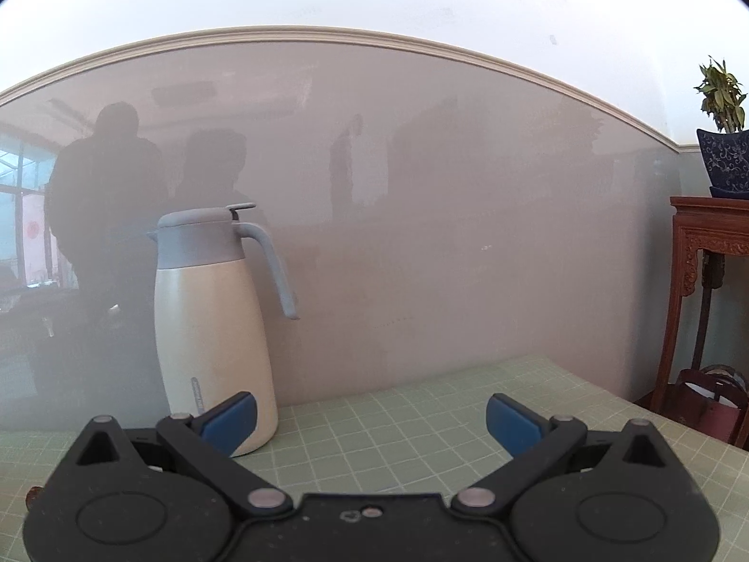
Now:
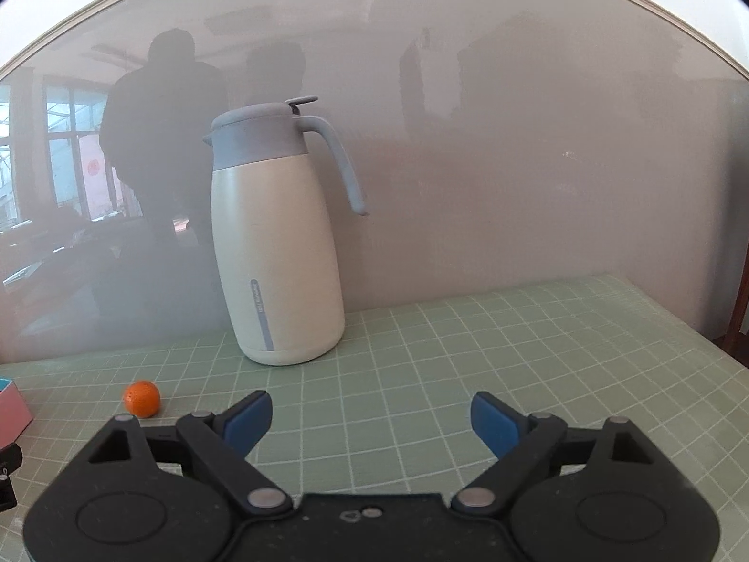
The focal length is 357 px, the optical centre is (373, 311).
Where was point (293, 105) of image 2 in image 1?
[233, 210]
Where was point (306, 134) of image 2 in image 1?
[243, 240]
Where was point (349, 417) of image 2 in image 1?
hidden
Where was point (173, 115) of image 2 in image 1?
[120, 202]
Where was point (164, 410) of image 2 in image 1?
hidden
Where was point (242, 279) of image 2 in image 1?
[182, 376]
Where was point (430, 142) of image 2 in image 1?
[356, 245]
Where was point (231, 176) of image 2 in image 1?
[175, 277]
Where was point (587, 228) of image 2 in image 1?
[504, 316]
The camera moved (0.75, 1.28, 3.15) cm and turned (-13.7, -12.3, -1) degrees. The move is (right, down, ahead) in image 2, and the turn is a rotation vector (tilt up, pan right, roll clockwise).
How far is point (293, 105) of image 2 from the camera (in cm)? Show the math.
Match in image 1: (233, 210)
Lens distortion: too large to triangulate
Depth by eye ≈ 30.7 cm
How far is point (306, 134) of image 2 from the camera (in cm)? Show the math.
Match in image 1: (243, 240)
Lens distortion: too large to triangulate
Depth by eye ≈ 37.7 cm
